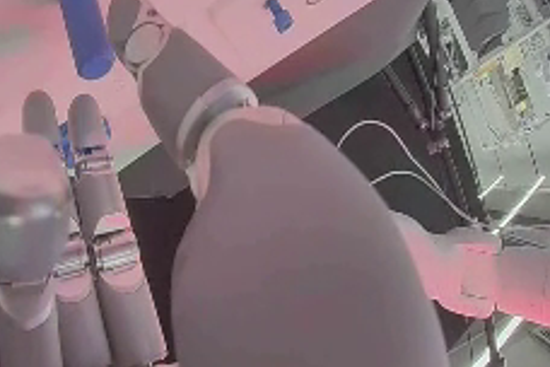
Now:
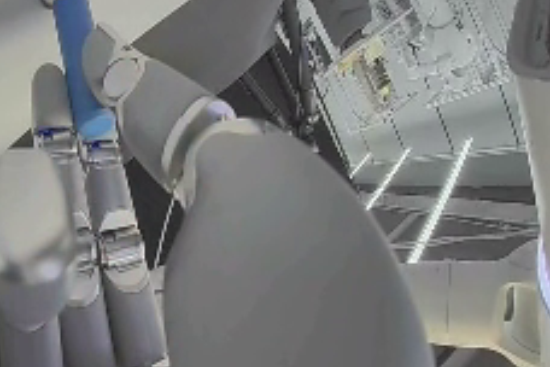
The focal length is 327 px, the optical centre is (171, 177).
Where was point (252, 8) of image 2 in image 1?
[403, 10]
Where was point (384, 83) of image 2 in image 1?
[522, 97]
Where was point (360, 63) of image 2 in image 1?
[498, 73]
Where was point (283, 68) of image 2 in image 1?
[421, 65]
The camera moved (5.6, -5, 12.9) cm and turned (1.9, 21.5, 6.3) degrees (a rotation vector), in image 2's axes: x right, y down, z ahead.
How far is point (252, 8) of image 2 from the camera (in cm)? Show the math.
Same point in image 1: (403, 10)
Lens distortion: too large to triangulate
Depth by eye: about 34.0 cm
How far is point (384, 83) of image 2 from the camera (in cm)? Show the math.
Same point in image 1: (522, 97)
Lens distortion: too large to triangulate
Depth by eye: about 308.6 cm
